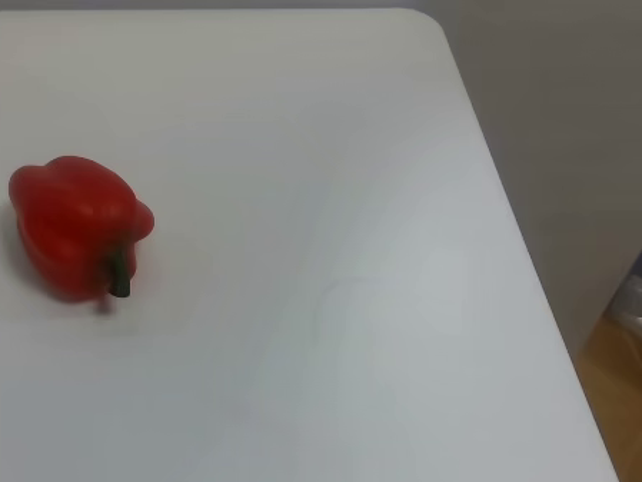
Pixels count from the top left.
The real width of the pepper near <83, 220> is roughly sixty-three millimetres.
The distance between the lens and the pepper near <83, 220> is three hundred ninety-eight millimetres.
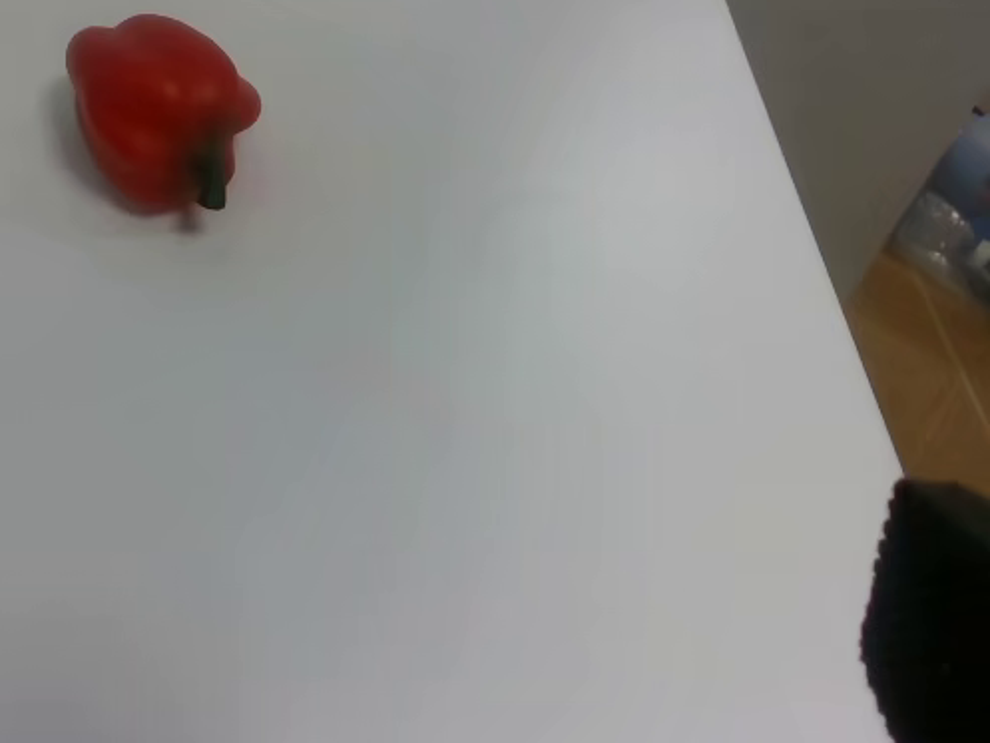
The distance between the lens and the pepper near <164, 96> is four hundred four millimetres.
